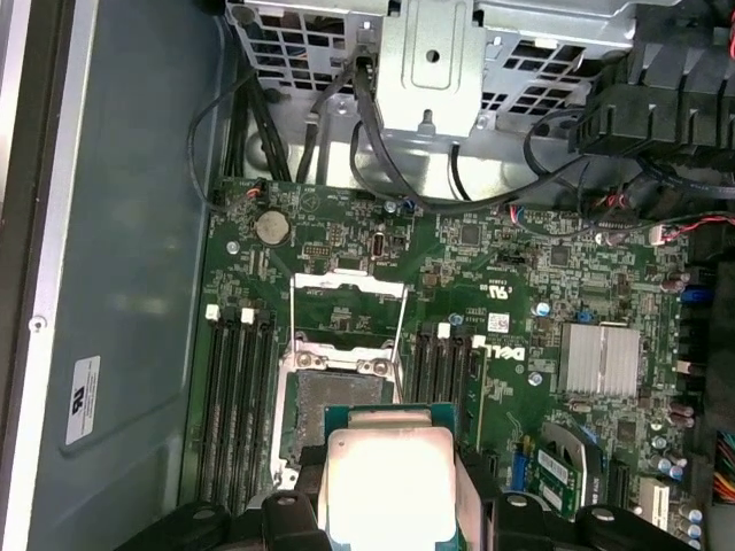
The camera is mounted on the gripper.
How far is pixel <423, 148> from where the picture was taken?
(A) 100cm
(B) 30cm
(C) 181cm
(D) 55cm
B
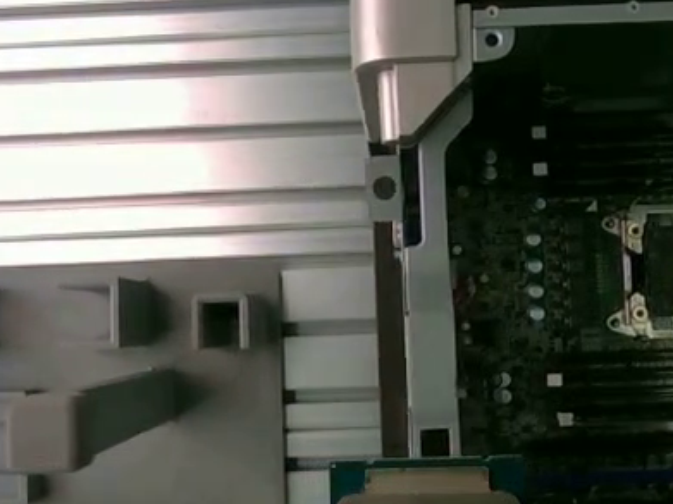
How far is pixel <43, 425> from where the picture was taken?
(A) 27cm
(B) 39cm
A
